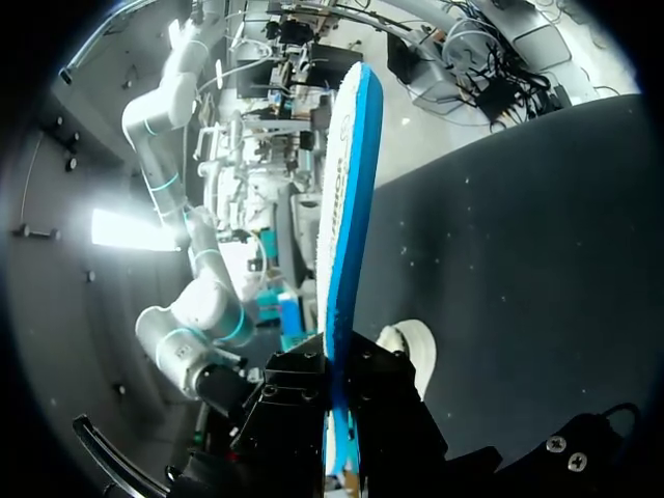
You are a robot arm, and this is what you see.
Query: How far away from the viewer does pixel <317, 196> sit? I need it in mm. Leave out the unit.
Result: 1450
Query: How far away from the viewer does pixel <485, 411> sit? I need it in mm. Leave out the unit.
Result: 156
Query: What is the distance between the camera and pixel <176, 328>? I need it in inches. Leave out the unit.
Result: 10.5
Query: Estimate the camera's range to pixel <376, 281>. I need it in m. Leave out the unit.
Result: 0.387
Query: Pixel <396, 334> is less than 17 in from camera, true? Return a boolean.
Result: True
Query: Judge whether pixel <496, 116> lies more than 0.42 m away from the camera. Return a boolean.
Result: True
